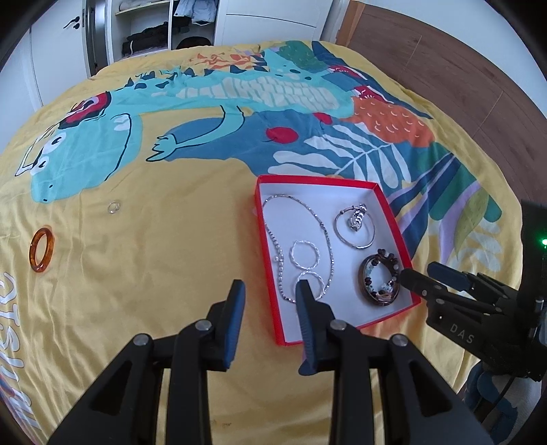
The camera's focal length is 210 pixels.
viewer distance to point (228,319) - 3.2 in
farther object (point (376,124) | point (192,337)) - point (376,124)
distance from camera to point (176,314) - 8.0 in
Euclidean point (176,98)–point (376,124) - 20.1 in
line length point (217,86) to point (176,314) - 21.6 in
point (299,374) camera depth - 7.5 in
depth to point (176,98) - 15.7 in
